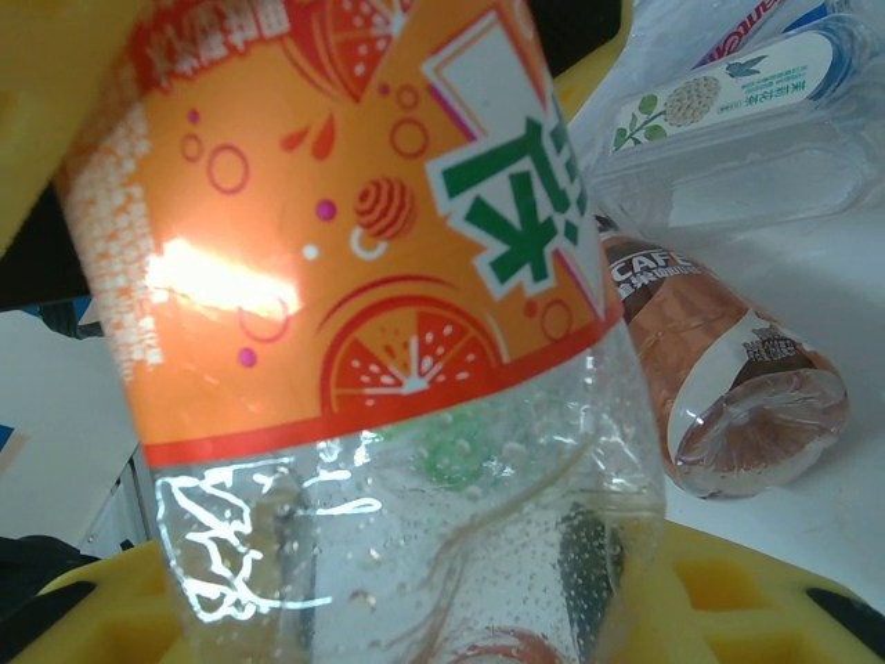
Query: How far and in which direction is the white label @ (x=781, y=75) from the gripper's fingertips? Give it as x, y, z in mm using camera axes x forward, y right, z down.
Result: (90, 116, -122)
